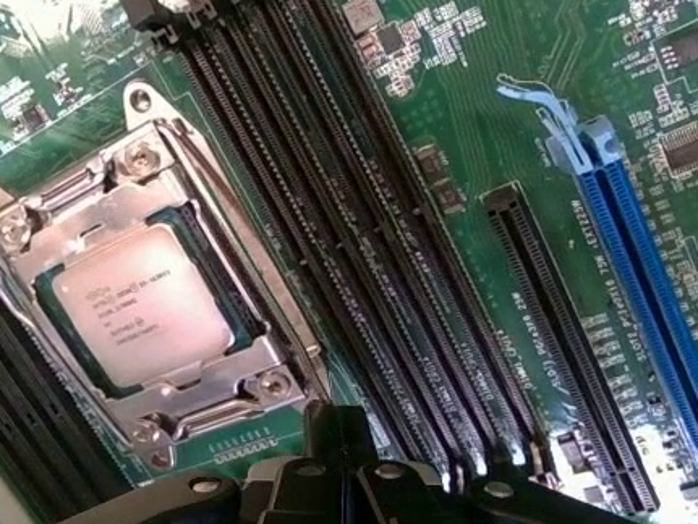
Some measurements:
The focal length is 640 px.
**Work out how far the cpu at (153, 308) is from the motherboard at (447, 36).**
3.9 inches

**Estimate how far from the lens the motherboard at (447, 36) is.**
5.6 inches

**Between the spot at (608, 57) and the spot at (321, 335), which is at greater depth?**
The spot at (321, 335)

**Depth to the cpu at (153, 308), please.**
6.6 inches

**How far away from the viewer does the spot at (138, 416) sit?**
7.2 inches

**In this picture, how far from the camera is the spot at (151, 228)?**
6.2 inches

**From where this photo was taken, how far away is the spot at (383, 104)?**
5.8 inches

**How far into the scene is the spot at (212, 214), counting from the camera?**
6.2 inches

